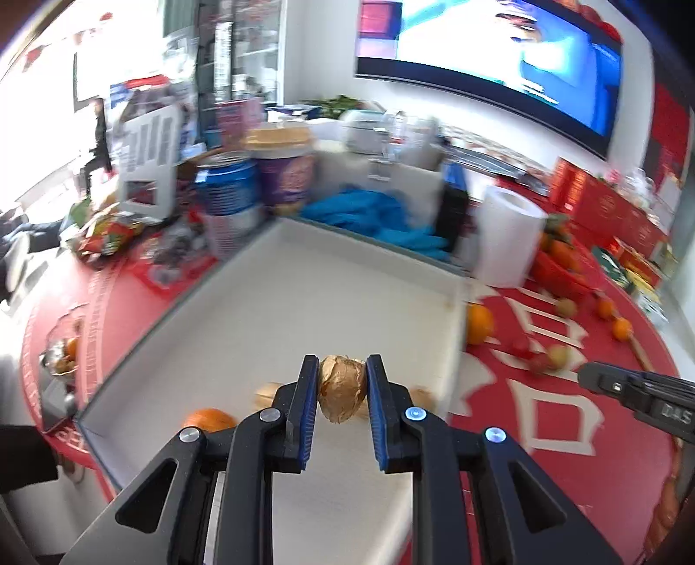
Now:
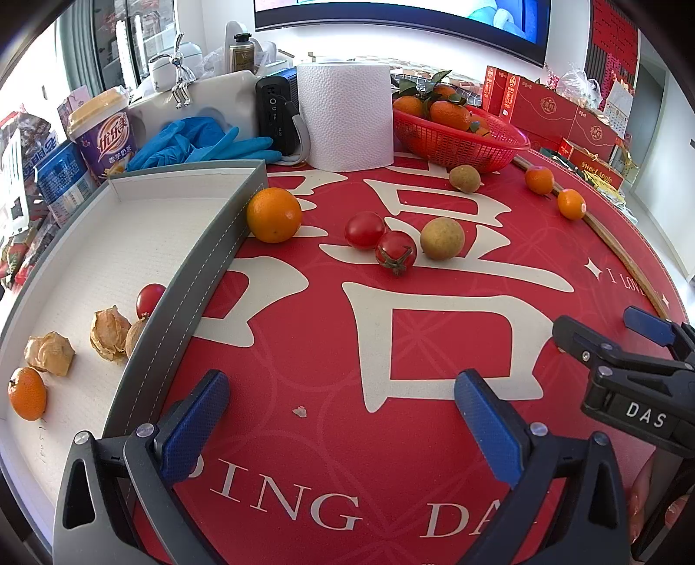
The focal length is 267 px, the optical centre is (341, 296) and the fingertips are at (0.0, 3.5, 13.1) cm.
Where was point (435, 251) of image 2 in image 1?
[554, 366]
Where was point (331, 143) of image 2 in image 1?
[494, 265]
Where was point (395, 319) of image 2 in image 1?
[534, 405]
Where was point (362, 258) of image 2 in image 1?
[518, 364]
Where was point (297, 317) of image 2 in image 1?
[490, 400]
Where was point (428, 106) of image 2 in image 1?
[550, 241]
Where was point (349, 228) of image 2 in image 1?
[516, 344]
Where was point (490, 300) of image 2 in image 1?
[574, 398]
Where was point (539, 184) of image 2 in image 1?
[604, 313]
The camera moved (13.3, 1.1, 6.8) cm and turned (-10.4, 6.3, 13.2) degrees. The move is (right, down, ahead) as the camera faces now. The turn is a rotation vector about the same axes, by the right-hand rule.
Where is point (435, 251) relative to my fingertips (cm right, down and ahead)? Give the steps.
In image 1: (554, 366)
Lens distortion: too large to triangulate
Depth by eye ≈ 14.5 cm
Right of the camera ≈ 5.4 cm
Down from the camera ≈ -2.6 cm
From the fingertips = (right, down, depth) − fingertips = (5.4, -2.6, 14.5) − (0.0, 3.5, 13.1) = (5.4, -6.1, 1.4) cm
Between the fingers? no
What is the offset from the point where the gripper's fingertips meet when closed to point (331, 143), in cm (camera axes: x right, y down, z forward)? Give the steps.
In image 1: (494, 265)
Lens distortion: too large to triangulate
Depth by eye ≈ 19.8 cm
Right of the camera ≈ -0.8 cm
Down from the camera ≈ -12.8 cm
From the fingertips = (right, down, depth) − fingertips = (-0.8, -12.8, 19.8) − (0.0, 3.5, 13.1) = (-0.8, -16.3, 6.7) cm
Between the fingers? no
